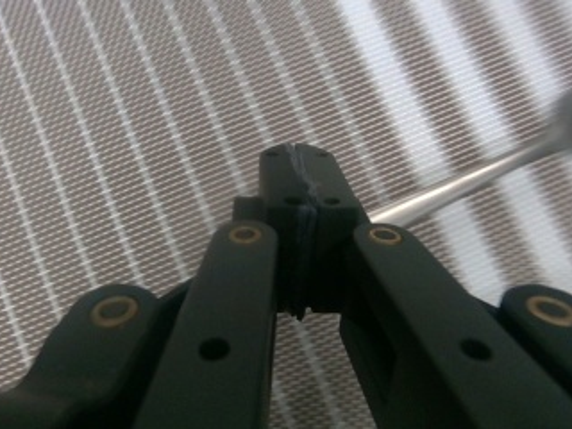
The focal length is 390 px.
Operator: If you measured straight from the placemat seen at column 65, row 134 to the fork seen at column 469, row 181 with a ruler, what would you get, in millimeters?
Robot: About 125 mm.
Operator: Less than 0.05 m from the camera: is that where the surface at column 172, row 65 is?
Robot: No.
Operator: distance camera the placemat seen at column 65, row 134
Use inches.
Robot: About 4.6 in.
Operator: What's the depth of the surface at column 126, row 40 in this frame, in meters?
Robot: About 0.120 m.
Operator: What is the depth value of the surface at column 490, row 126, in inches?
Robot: About 4.9 in.
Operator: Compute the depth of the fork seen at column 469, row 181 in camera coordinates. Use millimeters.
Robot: About 121 mm.
